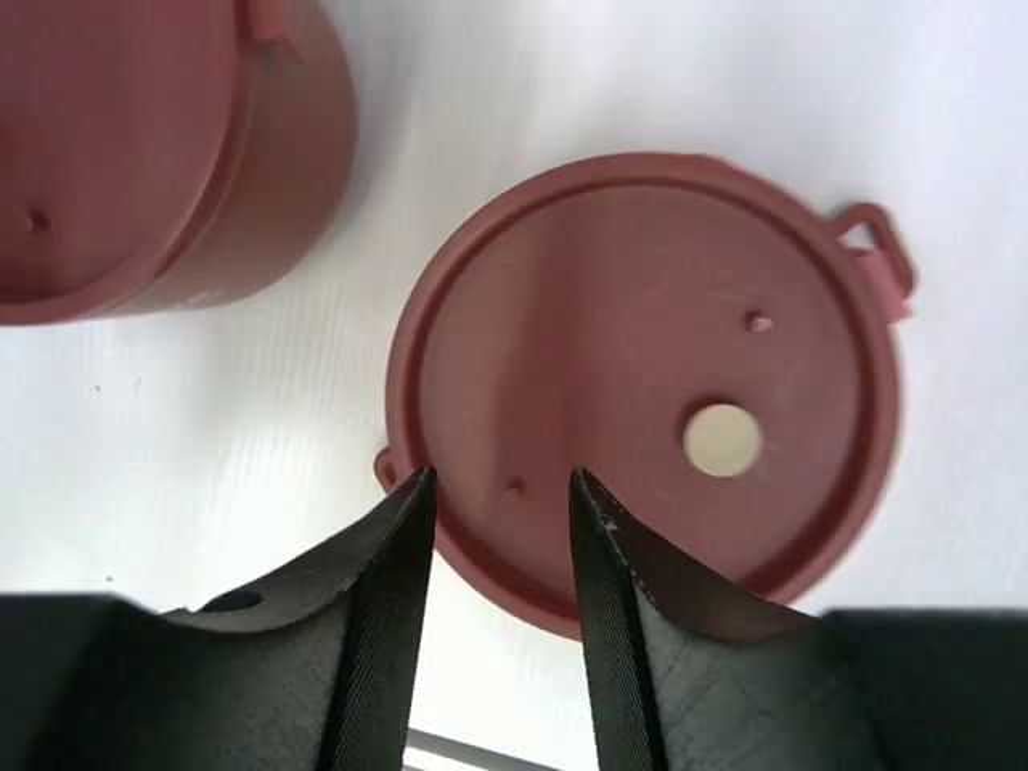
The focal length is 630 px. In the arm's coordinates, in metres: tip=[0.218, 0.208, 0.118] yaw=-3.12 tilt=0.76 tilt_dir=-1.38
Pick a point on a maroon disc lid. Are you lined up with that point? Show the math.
Maroon disc lid: at (119, 97)
Spot straight below the gripper: (524, 436)
Gap right in the picture ~ -0.105 m
Gap up in the picture ~ 0.094 m
Picture right, in the arm's axes = (cos(yaw), sin(yaw)) = (cos(-3.12), sin(-3.12)) = (-1.000, -0.022)
Picture up, in the arm's axes = (-sin(yaw), cos(yaw)) = (0.022, -1.000)
Move = gap right * picture right + gap up * picture up = -0.105 * (-1.000, -0.022) + 0.094 * (0.022, -1.000) = (0.107, -0.092) m
Goal = tip + move = (0.218, 0.208) + (0.107, -0.092) = (0.325, 0.116) m
Distance to move = sqrt(0.107**2 + (-0.092)**2) = 0.141 m
Lined up (within 0.02 m)? 0.141 >= 0.02, so no
